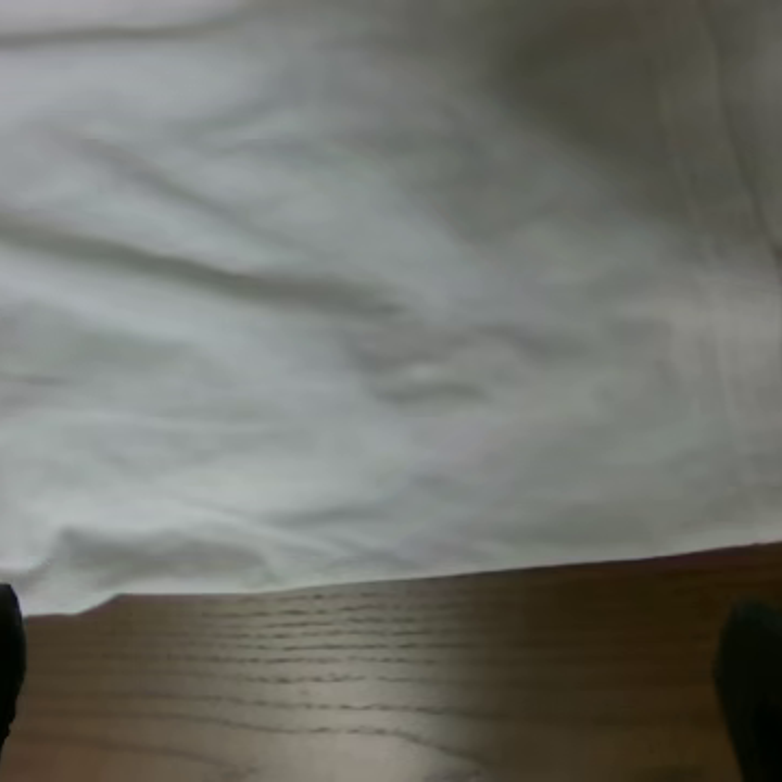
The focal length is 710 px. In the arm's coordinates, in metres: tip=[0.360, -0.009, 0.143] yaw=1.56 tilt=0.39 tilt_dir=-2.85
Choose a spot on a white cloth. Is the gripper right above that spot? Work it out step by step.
White cloth: pixel (387, 283)
Going straight down, the gripper lands at: (424, 463)
Gap right in the image ≈ -0.013 m
Gap up in the image ≈ 0.062 m
Image right, in the arm's axes = (cos(yaw), sin(yaw)) = (cos(1.56), sin(1.56)) = (0.011, 1.000)
Image up, in the arm's axes = (-sin(yaw), cos(yaw)) = (-1.000, 0.011)
Move = gap right × image right + gap up × image up = -0.013 × (0.011, 1.000) + 0.062 × (-1.000, 0.011) = (-0.062, -0.012) m
Target = tip + move = (0.360, -0.009) + (-0.062, -0.012) = (0.298, -0.021) m
Length of the move = √((-0.062)² + (-0.012)²) = 0.063 m
Lined up (within 0.02 m)? 0.063 ≥ 0.02, so no
